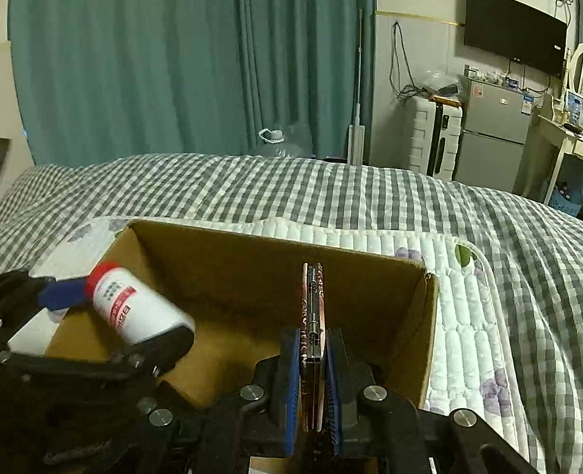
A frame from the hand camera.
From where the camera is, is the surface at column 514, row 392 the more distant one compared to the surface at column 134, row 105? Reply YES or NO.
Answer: NO.
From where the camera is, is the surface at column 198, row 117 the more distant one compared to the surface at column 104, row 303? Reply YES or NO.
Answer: YES.
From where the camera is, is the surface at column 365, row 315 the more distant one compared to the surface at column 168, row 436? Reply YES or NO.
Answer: YES.
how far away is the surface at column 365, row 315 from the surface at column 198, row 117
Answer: 166.3 cm.
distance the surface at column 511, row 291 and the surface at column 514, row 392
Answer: 10.5 cm.
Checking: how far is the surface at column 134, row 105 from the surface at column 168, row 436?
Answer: 139.1 cm.
